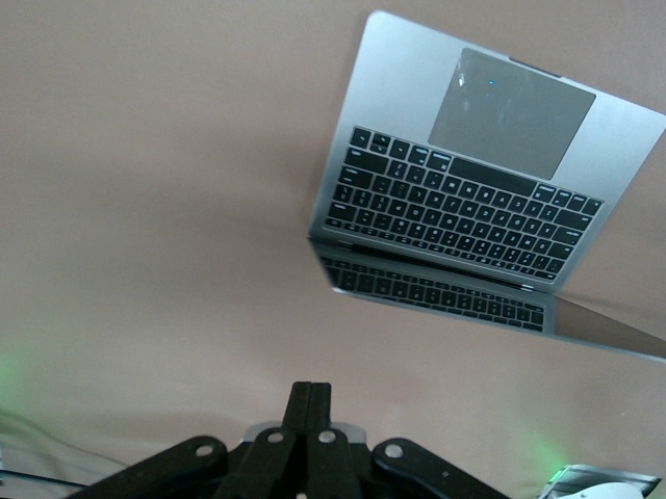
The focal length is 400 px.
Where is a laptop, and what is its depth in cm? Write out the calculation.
Pixel: (477, 163)
Opposite edges: (451, 268), (520, 62)
Size in the image = sqrt((520 - 451)^2 + (268 - 62)^2) = 217 px
Actual size ≈ 20.7 cm
Distance from the camera = focal length * actual size / size in the image = 400 * 20.7 / 217 = 38.2 cm
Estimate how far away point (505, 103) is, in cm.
36.2
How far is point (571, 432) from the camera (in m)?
0.596
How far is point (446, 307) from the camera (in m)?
0.316
